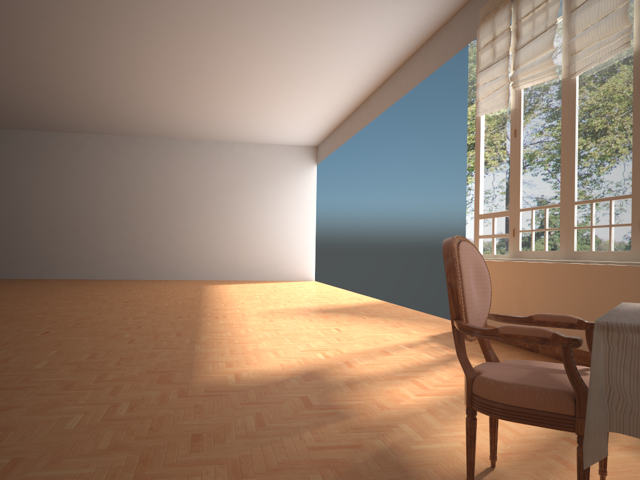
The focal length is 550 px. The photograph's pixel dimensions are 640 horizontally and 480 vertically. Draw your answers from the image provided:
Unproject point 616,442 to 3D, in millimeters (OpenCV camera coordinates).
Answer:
(1372, 904, 2564)

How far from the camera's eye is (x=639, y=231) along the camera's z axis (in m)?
3.93

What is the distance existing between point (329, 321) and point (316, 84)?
5.30 metres

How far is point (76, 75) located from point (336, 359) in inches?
329

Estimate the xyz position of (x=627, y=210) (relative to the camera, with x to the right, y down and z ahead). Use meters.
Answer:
(2.25, -0.27, 4.05)

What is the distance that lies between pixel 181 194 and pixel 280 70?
704 centimetres

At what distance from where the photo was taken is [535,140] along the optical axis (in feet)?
17.2

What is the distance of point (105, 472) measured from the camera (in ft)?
6.93

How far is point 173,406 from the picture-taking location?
3.02 m

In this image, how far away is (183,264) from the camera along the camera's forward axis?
15.7 metres

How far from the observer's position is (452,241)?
2.09 m

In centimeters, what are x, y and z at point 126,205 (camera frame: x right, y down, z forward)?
(-538, -113, 1541)

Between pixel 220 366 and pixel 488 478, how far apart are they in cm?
240

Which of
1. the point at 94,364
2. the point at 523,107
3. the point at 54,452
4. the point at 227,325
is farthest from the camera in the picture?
the point at 227,325

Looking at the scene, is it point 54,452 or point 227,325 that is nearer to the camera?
point 54,452

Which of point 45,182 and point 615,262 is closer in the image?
point 615,262

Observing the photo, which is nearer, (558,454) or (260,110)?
(558,454)

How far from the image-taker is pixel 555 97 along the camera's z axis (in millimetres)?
4930

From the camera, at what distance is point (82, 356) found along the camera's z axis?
4.37m

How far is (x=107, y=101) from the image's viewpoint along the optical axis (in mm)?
11852

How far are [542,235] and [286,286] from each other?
9.05 m

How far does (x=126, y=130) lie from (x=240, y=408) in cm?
1320

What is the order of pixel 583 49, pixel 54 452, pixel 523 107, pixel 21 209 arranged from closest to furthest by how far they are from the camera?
pixel 54 452 < pixel 583 49 < pixel 523 107 < pixel 21 209
